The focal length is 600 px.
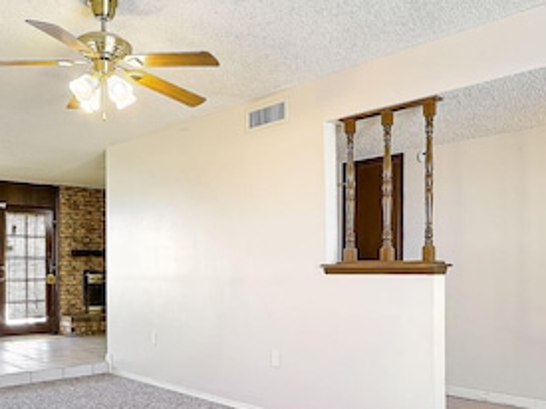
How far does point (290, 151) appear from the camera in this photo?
4510 millimetres

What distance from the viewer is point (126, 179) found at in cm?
645

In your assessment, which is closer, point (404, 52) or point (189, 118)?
point (404, 52)

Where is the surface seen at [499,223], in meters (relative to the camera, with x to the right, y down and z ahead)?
(1.79, 0.16, 4.64)

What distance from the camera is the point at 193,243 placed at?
542cm

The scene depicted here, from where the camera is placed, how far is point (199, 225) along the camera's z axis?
536 centimetres

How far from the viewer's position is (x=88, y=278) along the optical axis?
31.6ft

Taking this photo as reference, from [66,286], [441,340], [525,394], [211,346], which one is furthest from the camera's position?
[66,286]

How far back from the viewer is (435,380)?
3.49 m

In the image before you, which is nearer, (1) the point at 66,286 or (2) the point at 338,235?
(2) the point at 338,235

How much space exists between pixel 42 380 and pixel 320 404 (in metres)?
3.28

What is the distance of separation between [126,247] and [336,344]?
311cm

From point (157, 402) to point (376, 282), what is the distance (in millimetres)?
2350

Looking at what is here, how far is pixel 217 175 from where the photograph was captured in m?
5.20

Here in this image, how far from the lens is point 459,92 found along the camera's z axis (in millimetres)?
3570

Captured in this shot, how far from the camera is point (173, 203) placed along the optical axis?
571 cm

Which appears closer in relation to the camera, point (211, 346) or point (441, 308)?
point (441, 308)

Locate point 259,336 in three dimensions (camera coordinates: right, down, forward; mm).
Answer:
(-103, 1062, 4662)

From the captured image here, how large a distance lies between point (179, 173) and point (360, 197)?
1.72 m

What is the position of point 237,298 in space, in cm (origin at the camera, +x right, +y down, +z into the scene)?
(-29, 79, 489)

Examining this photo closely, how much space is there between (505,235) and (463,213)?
419mm

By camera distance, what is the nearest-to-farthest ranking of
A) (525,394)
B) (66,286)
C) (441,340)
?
(441,340), (525,394), (66,286)

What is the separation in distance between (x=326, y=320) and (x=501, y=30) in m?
2.14
